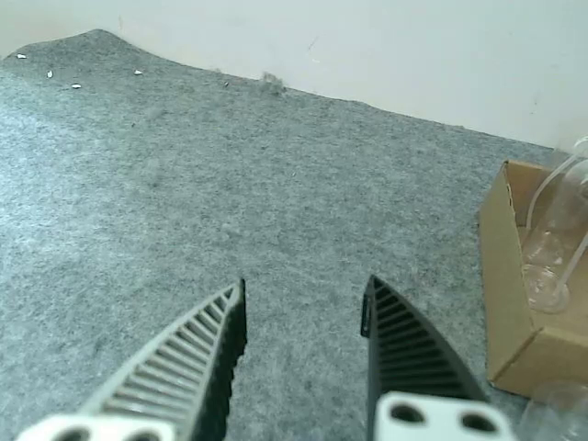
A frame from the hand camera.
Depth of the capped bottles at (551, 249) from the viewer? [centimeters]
about 30.4 cm
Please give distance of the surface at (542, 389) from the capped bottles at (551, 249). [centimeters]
about 13.1 cm
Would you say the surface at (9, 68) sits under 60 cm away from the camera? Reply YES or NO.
YES
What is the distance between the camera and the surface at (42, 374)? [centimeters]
about 21.2 cm
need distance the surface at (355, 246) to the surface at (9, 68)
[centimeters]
about 45.1 cm
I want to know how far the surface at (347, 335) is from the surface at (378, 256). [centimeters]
about 7.2 cm
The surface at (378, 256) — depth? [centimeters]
about 29.1 cm
